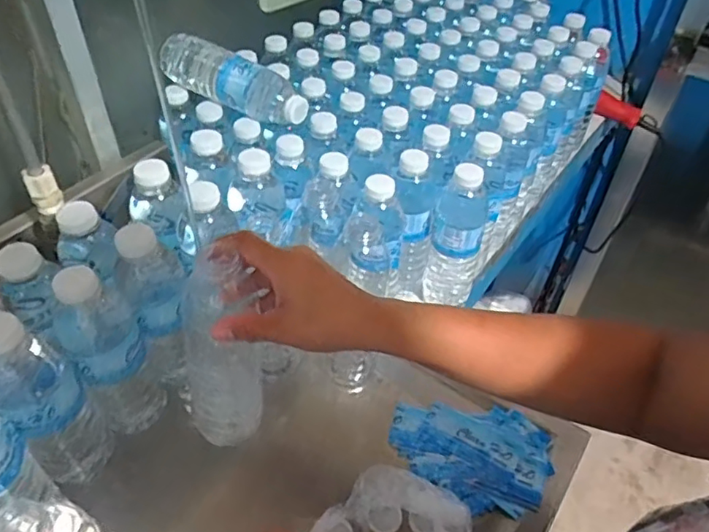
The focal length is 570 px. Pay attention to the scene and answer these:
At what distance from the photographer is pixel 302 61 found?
79.0 cm

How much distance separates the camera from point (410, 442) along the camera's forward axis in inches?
22.43

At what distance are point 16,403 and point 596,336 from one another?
0.433 meters

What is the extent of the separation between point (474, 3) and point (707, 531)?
895 millimetres

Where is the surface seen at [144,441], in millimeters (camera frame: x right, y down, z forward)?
(-212, 178, 575)

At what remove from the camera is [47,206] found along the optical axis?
0.540m

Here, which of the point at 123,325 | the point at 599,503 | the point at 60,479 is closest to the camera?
the point at 123,325

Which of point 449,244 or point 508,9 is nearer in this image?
point 449,244

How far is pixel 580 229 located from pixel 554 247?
10.1 centimetres

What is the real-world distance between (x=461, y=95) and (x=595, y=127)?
0.460 m

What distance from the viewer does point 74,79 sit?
64.1cm

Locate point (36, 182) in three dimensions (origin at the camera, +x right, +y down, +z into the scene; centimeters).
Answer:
(-29.6, -7.8, 52.6)

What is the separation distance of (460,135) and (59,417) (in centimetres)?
53.6

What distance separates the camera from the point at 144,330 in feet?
1.674

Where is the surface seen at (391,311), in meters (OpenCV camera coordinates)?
(0.028, 0.034, 0.420)

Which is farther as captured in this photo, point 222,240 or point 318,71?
point 318,71

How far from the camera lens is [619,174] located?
140.9 centimetres

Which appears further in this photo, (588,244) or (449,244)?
(588,244)

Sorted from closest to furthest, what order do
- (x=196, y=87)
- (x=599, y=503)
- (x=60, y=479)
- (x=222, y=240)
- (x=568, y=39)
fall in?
(x=222, y=240)
(x=60, y=479)
(x=196, y=87)
(x=568, y=39)
(x=599, y=503)

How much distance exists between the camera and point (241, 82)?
2.129 feet

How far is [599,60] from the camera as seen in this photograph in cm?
88.4

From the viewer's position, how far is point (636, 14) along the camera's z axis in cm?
107.7

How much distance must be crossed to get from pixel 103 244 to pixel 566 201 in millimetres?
1161
